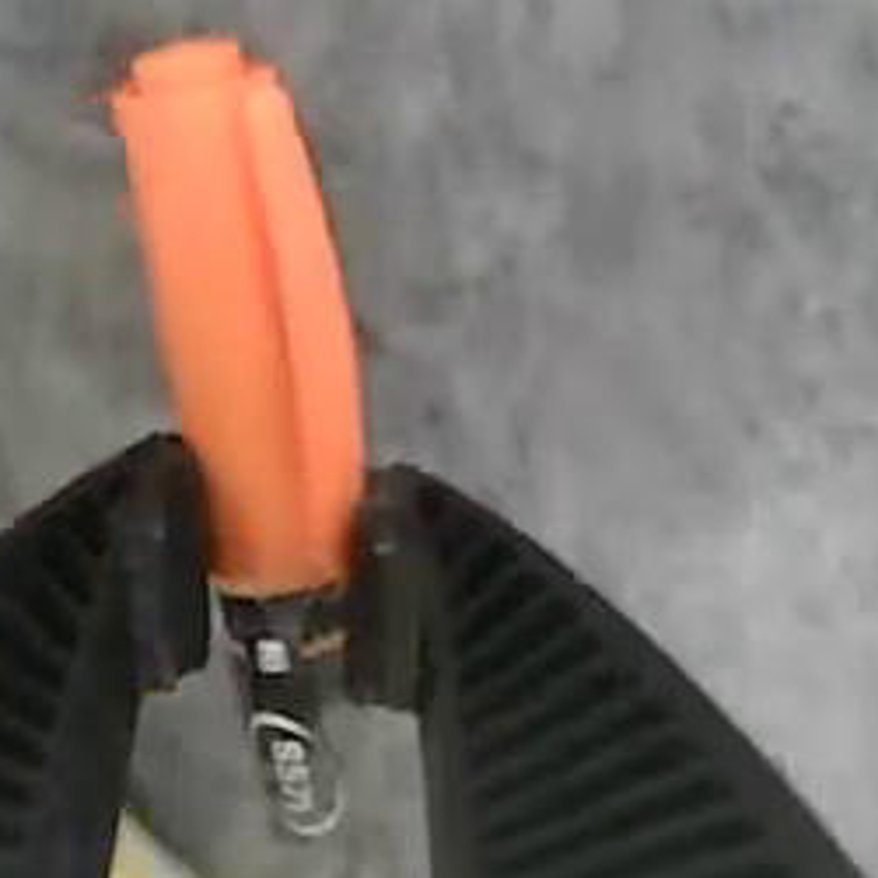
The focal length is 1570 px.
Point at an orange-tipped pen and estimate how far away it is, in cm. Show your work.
Pixel: (239, 253)
Edges: (189, 40), (314, 590)
Apparent size = √((314 − 189)² + (590 − 40)²) = 564 px
Actual size ≈ 4.3 cm
Depth = focal length × actual size / apparent size = 1570 × 4.3 / 564 = 12.0 cm
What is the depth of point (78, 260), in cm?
12.6
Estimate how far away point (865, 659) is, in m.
0.142
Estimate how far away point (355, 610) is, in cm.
12.1
